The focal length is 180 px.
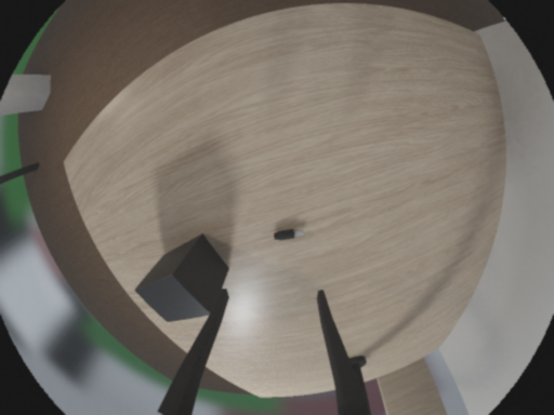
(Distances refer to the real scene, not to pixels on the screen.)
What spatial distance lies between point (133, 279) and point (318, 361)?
0.47m

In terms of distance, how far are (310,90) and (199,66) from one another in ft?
0.41

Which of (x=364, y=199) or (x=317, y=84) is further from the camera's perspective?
(x=364, y=199)

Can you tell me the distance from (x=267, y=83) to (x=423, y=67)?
207 millimetres

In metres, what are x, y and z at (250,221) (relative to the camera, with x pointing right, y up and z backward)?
(-0.031, -0.016, -0.211)

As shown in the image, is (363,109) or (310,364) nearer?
(363,109)

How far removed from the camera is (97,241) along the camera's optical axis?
237 millimetres

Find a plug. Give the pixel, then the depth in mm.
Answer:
(287, 235), 204 mm

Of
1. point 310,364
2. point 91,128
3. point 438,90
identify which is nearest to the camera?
point 438,90

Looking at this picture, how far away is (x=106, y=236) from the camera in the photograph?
0.23 meters

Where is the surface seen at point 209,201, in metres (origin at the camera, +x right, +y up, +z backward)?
(-0.078, 0.007, -0.203)

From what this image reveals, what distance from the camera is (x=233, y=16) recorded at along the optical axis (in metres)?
0.64

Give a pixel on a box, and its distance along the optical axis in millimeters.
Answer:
(185,281), 152 millimeters

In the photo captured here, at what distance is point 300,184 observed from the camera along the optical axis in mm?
194

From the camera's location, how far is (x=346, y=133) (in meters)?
0.17

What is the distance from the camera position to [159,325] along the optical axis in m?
0.32

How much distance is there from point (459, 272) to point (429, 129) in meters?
0.34

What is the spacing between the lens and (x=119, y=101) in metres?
0.15

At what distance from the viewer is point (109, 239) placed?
0.763 feet
